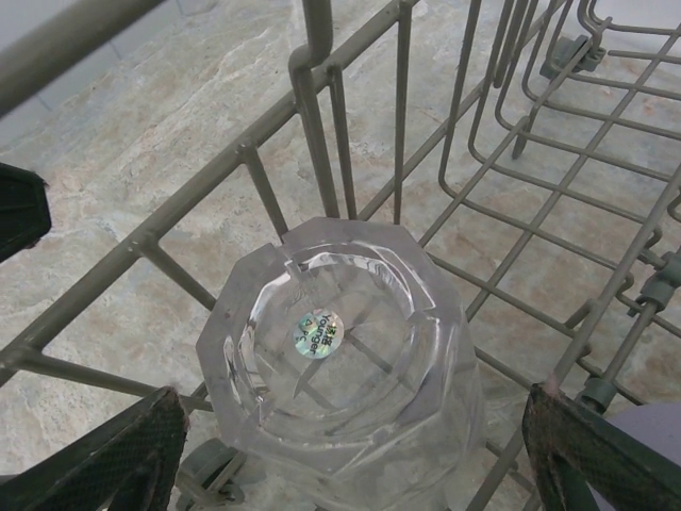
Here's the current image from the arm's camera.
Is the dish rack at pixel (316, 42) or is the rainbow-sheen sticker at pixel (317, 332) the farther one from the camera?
The rainbow-sheen sticker.
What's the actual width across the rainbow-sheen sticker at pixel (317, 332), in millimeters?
13 millimeters.
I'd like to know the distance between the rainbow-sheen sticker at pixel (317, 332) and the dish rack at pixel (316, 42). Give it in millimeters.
65 millimeters.
